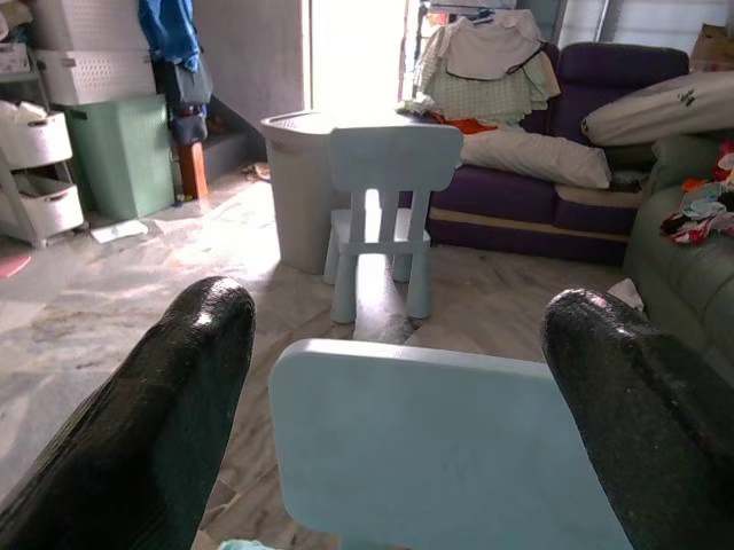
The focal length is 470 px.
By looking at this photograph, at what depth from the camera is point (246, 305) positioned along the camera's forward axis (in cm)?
10.0

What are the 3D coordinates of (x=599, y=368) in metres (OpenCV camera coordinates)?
(0.039, 0.016, 0.081)

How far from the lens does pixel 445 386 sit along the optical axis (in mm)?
389

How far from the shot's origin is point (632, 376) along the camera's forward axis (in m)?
0.072

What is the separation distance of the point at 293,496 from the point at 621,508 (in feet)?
1.388

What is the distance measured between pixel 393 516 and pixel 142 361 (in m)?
0.426

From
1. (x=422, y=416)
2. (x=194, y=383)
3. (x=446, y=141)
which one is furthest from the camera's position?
(x=446, y=141)

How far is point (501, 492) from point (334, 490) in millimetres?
151

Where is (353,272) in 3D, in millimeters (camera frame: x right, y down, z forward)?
(-58, -3, 1546)

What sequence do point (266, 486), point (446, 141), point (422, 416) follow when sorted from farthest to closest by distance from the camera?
point (446, 141), point (266, 486), point (422, 416)

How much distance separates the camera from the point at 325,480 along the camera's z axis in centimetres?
43.4

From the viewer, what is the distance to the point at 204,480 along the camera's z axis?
0.076m

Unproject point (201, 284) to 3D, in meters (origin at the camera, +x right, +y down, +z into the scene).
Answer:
(-0.038, 0.003, 0.104)

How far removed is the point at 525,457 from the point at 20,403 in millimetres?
1358

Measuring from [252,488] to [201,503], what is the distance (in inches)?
42.64

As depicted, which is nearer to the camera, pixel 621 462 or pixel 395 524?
pixel 621 462

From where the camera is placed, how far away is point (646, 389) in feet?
0.226

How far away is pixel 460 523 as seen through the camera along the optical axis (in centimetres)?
42.5

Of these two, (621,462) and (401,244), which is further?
(401,244)

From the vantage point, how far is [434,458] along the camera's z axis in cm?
40.8

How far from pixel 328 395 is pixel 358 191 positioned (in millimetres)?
1031

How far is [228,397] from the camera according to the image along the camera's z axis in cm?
8.5

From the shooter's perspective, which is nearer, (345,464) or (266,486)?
(345,464)
